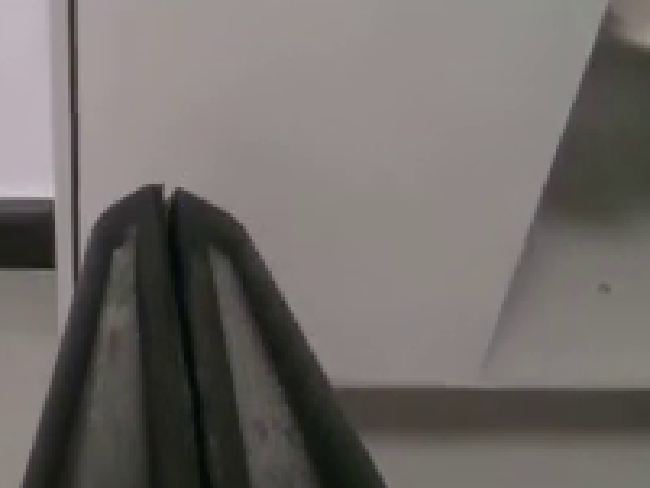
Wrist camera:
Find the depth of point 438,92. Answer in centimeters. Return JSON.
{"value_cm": 48.8}

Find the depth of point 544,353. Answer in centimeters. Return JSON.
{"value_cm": 63.4}

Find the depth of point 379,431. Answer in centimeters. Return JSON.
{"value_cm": 69.9}

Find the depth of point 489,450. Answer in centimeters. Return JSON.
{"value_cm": 71.2}

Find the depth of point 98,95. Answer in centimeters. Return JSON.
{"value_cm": 45.4}

